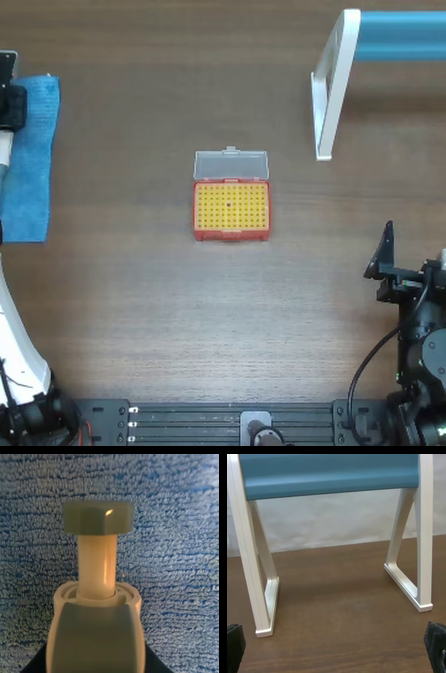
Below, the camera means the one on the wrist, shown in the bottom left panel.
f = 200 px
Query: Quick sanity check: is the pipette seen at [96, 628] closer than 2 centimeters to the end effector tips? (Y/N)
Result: N.
